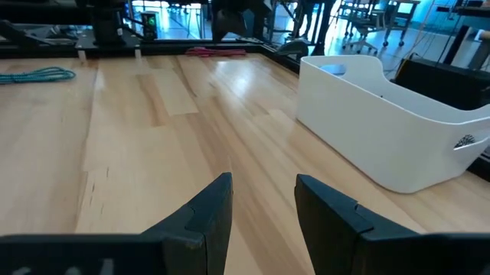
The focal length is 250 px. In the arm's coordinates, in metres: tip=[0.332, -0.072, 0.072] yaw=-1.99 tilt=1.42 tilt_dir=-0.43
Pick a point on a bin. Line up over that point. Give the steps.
Bin: pixel (383, 121)
Going straight down, the gripper lands: below the picture
Error right in the picture ≈ 0.119 m
Error up in the picture ≈ 0.120 m
Picture right, in the arm's axes = (cos(yaw), sin(yaw)) = (cos(-1.99), sin(-1.99)) = (-0.407, -0.913)
Picture up, in the arm's axes = (-sin(yaw), cos(yaw)) = (0.913, -0.407)
Move = error right × picture right + error up × picture up = 0.119 × (-0.407, -0.913) + 0.120 × (0.913, -0.407) = (0.061, -0.157) m
Target = tip + move = (0.332, -0.072) + (0.061, -0.157) = (0.393, -0.229) m
Length of the move = √(0.061² + (-0.157)²) = 0.168 m
Already lined up (within 0.02 m)? 0.168 ≥ 0.02, so no
